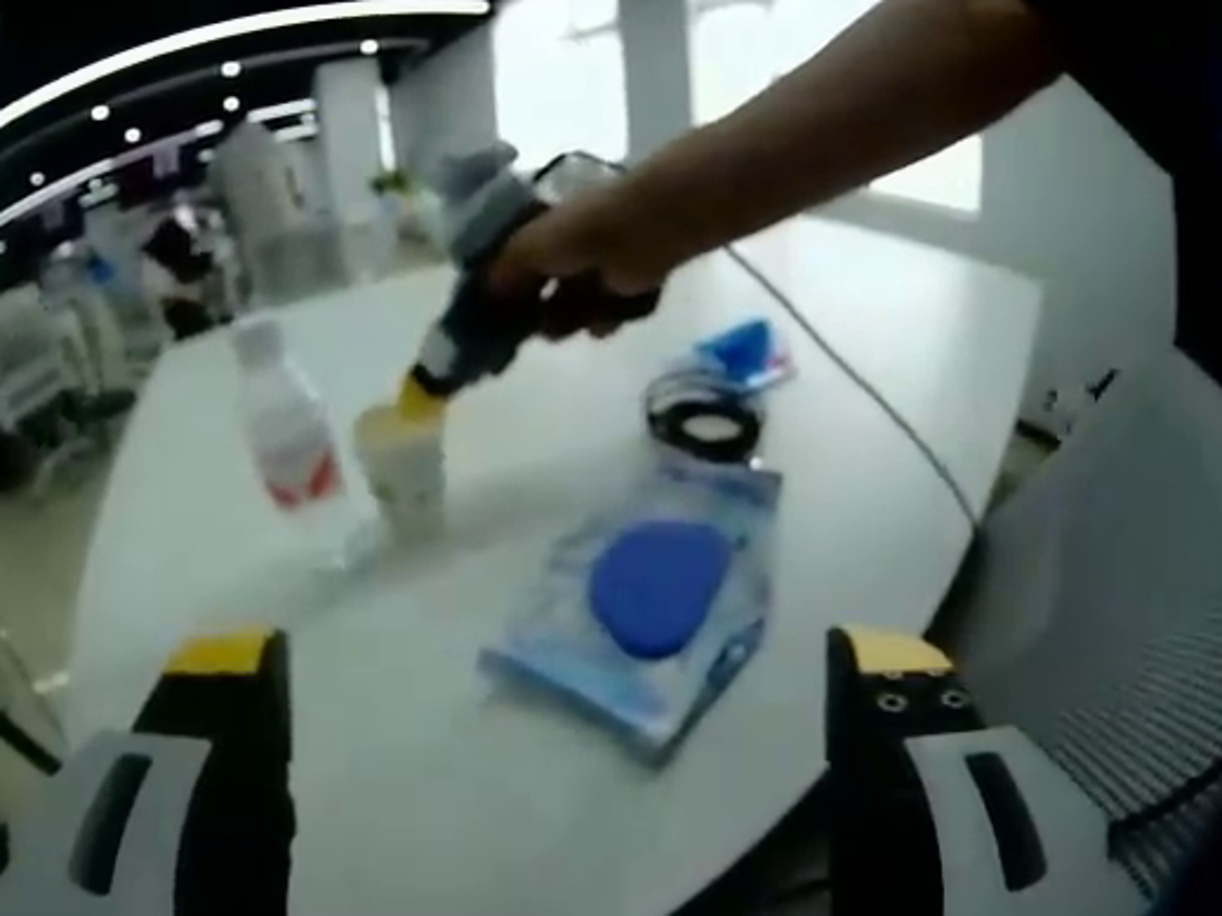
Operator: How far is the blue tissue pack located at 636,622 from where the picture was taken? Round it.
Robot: Around 10 in.
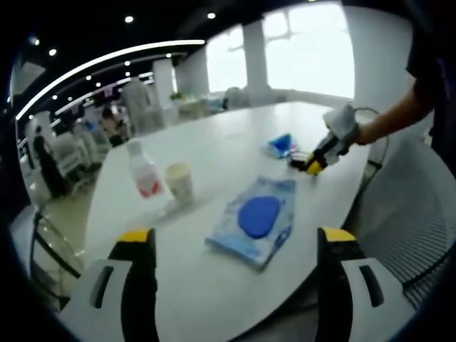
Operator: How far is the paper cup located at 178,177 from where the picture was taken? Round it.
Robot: Around 12 in.
